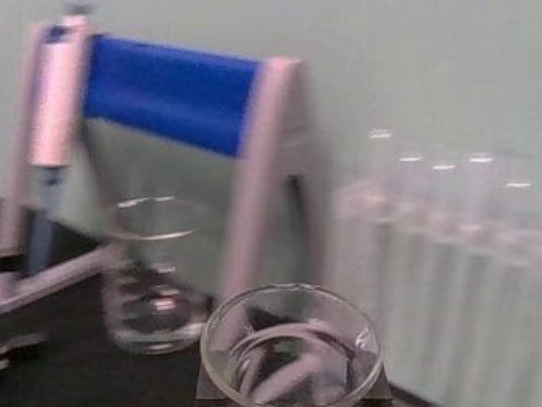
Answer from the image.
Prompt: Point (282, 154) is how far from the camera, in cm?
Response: around 42.2 centimeters

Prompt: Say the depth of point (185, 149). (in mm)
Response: around 626 millimeters

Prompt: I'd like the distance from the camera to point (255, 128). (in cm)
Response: around 41.2 centimeters

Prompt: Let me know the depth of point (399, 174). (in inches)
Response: around 16.4 inches

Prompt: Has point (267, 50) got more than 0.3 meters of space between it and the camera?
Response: yes

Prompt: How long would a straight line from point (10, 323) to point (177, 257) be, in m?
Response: around 0.170 meters

